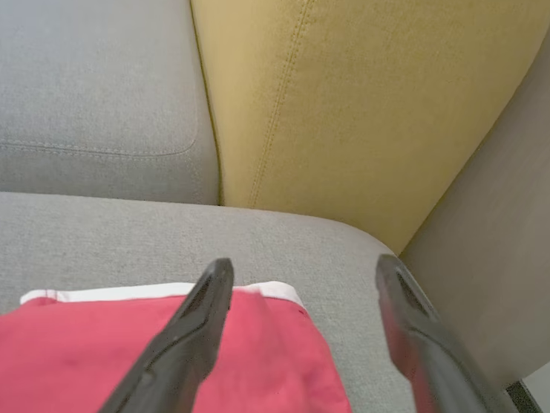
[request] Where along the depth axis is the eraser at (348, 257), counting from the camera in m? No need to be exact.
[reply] eraser not visible
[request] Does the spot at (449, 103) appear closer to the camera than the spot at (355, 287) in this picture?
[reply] no
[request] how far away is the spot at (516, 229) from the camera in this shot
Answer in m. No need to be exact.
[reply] approx. 0.44 m
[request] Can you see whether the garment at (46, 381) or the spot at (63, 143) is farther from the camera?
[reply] the spot at (63, 143)
